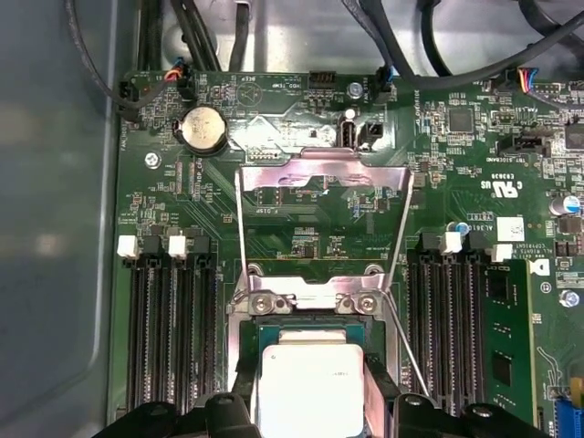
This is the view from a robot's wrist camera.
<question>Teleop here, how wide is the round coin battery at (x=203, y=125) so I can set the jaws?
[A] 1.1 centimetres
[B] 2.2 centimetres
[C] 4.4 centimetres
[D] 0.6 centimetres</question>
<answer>B</answer>
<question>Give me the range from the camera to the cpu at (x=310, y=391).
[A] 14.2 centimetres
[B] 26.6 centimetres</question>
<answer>A</answer>
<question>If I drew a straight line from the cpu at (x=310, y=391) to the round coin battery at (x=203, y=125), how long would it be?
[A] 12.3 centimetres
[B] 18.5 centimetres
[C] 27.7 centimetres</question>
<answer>A</answer>
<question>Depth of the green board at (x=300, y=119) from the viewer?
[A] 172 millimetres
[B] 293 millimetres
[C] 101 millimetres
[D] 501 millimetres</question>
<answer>A</answer>
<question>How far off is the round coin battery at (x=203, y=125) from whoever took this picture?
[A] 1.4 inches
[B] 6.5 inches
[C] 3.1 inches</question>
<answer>B</answer>
